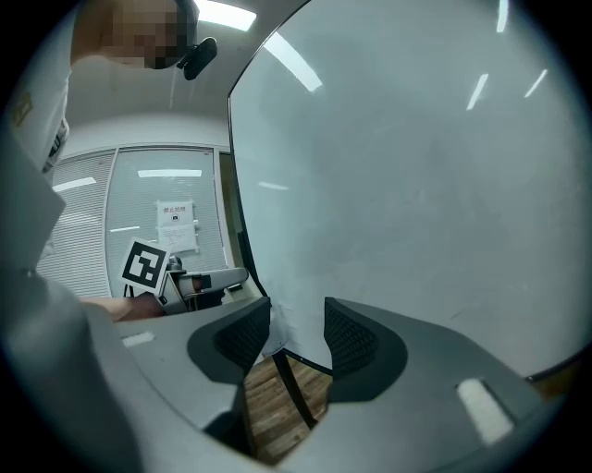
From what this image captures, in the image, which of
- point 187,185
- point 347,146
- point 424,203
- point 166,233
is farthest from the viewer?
point 187,185

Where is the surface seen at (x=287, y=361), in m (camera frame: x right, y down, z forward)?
(-0.026, 0.365, 0.313)

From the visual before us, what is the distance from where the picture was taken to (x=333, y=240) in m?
0.170

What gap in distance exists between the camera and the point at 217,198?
1279 mm

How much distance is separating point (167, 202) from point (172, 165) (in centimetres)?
41.1

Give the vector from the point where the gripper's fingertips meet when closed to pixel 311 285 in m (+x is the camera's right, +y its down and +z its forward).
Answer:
(0.030, 0.027, 0.097)

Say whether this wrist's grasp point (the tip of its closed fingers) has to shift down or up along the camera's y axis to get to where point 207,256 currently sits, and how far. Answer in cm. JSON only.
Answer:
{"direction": "down", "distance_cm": 15.7}

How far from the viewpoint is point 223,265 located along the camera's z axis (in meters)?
1.192

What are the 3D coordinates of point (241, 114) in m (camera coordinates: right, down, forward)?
(-0.155, -0.339, 0.312)

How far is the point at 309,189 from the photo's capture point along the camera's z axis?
0.615ft

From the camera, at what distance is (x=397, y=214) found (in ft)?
0.383

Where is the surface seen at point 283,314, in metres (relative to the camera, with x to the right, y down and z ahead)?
(-0.027, 0.169, 0.264)

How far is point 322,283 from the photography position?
0.189m

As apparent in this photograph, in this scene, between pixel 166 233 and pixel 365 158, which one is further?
pixel 166 233

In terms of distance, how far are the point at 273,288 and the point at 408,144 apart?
0.310 meters

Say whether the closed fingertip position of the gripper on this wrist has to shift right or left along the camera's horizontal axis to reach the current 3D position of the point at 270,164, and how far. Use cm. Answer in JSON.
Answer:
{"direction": "left", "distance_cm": 4.1}

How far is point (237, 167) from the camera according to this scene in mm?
341

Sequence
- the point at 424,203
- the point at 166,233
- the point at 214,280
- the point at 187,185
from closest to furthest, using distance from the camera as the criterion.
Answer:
the point at 424,203 → the point at 214,280 → the point at 166,233 → the point at 187,185

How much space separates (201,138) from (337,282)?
75.96 inches

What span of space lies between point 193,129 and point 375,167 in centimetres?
200.2

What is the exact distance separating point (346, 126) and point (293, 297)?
27.0cm

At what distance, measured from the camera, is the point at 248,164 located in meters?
0.299

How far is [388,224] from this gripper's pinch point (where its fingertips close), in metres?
0.117

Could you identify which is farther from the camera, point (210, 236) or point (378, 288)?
point (210, 236)

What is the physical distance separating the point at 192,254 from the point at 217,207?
0.505 meters

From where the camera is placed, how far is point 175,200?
1.023 meters
